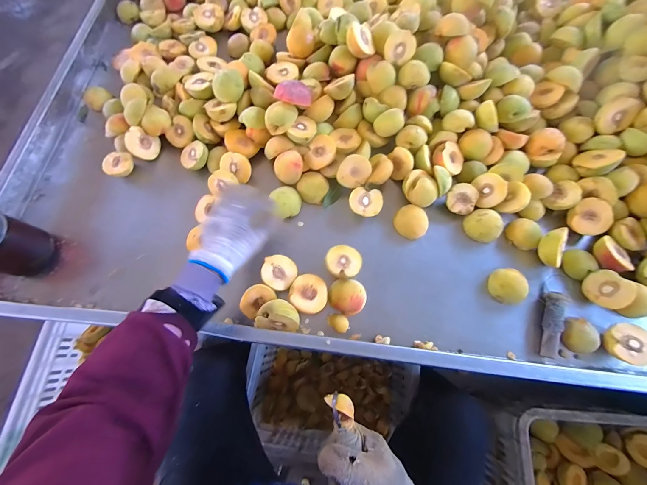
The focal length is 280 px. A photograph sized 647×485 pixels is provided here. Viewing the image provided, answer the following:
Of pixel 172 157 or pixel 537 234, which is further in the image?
pixel 172 157

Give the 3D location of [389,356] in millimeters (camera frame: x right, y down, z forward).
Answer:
(101, 176, 435)

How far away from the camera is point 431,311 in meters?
0.509

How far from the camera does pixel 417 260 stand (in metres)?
0.540

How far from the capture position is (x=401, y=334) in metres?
0.496

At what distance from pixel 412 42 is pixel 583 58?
360 millimetres

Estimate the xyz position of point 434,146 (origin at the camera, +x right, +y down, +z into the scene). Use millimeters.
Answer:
(226, -196, 574)

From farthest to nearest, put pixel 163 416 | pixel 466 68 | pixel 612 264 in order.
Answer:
pixel 466 68 → pixel 612 264 → pixel 163 416

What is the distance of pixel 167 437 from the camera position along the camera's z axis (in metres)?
0.339

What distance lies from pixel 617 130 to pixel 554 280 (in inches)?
12.88

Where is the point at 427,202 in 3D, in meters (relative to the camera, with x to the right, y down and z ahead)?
(0.203, -0.079, 0.552)

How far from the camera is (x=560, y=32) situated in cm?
59.9

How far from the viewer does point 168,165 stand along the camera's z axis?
60.5cm

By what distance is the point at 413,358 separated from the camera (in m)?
0.432

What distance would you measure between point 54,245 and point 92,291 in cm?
12.7

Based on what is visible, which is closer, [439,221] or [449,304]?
[449,304]

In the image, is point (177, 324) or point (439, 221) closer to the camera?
point (177, 324)

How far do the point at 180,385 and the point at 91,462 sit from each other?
11.9 cm

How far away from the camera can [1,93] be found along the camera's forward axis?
1.172 m

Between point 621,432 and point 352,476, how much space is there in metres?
0.728

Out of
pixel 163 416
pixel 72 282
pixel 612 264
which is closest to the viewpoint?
pixel 163 416

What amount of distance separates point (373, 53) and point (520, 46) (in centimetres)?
35.0

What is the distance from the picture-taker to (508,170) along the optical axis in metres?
0.543
